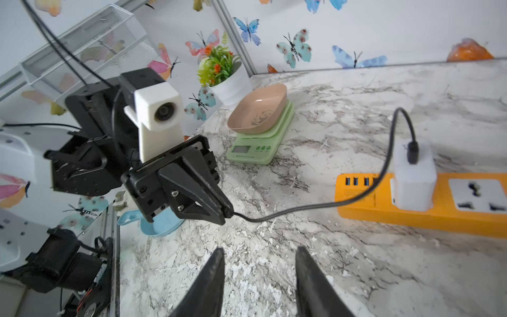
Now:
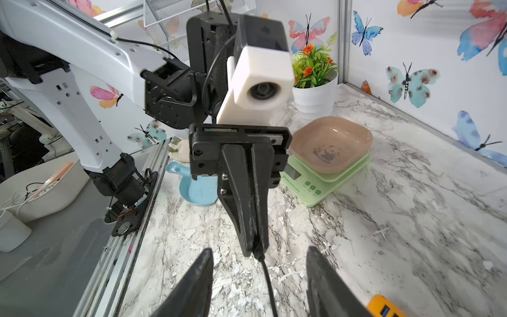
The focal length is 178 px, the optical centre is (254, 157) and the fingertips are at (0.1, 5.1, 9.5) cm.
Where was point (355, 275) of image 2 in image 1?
[322, 181]
